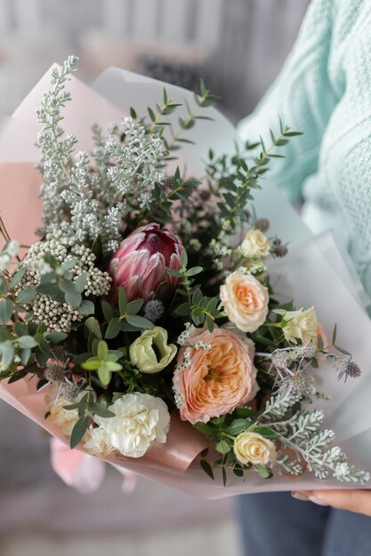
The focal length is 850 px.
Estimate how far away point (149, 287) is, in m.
0.813
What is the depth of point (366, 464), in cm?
89.7
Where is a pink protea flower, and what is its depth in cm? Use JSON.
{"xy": [146, 261], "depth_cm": 80.0}
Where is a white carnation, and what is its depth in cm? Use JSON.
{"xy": [133, 424], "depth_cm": 78.6}
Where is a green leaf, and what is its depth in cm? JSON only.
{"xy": [78, 431], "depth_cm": 77.3}
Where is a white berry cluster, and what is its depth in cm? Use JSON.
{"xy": [81, 266], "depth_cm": 80.1}
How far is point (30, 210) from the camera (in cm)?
90.7
